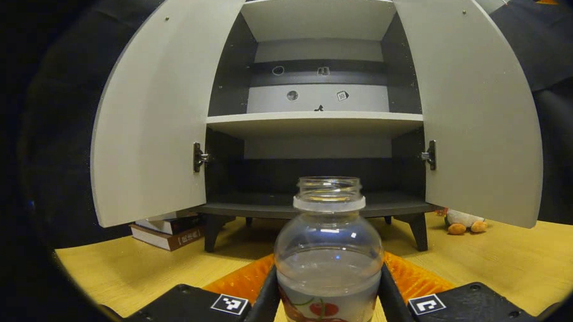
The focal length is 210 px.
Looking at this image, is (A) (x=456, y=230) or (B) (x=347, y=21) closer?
(A) (x=456, y=230)

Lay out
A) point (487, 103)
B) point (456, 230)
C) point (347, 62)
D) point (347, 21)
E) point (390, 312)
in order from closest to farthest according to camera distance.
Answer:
point (390, 312)
point (487, 103)
point (456, 230)
point (347, 21)
point (347, 62)

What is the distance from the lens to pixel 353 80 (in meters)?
0.59

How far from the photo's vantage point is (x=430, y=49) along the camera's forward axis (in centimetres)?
24.8

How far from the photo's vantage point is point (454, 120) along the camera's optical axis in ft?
0.72

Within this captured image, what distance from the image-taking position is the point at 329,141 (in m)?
0.58

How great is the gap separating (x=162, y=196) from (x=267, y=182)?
15.11 inches

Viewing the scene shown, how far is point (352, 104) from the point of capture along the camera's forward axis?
1.958 feet

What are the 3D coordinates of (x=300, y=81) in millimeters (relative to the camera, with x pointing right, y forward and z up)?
(33, 624, 293)

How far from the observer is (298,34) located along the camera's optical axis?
1.955 ft

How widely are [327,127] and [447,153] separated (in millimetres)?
249

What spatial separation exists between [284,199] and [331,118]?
245mm

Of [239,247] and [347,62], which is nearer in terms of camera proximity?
[239,247]

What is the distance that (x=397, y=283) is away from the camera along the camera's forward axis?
81 mm

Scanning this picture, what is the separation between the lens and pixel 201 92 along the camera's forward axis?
0.36 m

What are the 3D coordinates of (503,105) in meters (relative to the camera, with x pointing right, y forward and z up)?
(0.224, 0.115, 0.073)

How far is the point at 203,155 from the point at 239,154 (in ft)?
0.71

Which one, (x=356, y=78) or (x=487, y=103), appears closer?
(x=487, y=103)

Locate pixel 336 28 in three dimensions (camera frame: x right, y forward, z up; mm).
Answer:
(132, 539, 506)

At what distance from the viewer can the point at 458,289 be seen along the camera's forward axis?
4.9 centimetres

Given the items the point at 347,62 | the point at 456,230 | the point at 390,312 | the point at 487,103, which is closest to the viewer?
the point at 390,312

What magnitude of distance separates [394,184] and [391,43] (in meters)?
0.50

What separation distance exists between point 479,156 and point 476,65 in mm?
140
